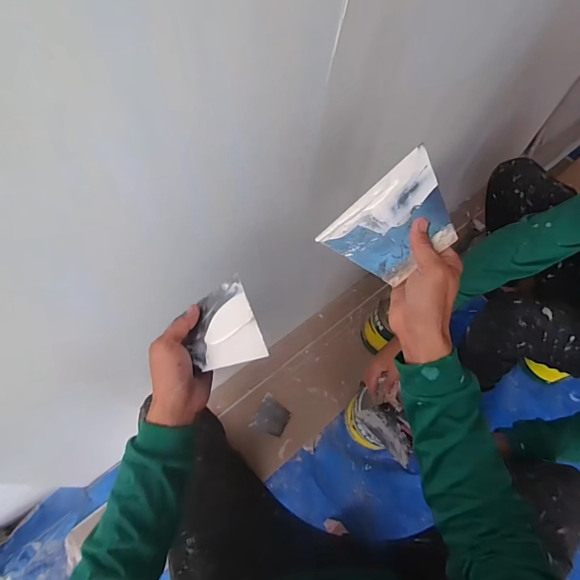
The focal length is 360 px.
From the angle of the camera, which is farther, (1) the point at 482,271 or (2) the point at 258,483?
(1) the point at 482,271

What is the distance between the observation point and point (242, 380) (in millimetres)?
1127

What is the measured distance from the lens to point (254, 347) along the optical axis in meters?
0.419

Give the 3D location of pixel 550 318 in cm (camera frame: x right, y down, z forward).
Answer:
(54.4, 6.0, 76.2)

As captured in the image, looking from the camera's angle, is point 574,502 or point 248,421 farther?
point 248,421

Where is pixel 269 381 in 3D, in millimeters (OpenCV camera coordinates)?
(-65, 285, 1137)

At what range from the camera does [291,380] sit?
1.140 m

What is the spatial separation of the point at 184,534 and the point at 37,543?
1.968 feet

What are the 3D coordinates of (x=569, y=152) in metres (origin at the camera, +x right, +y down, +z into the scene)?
(1.412, -0.693, 1.841)

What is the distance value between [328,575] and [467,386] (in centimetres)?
42.1

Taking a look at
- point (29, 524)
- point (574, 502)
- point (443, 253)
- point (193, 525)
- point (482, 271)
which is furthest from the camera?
point (29, 524)

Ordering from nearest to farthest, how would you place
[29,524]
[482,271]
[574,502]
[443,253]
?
1. [443,253]
2. [574,502]
3. [482,271]
4. [29,524]

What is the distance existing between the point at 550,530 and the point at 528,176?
839 mm

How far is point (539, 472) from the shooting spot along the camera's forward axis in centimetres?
60.4

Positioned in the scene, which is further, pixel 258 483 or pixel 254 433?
pixel 254 433

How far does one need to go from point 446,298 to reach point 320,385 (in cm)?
85.4

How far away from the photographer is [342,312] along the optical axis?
49.86 inches

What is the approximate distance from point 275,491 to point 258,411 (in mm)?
218

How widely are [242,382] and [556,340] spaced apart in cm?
81.6

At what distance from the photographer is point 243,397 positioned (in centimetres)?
110.4

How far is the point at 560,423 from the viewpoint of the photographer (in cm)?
72.0

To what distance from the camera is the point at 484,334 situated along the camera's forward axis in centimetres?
79.9

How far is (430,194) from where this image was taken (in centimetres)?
37.4
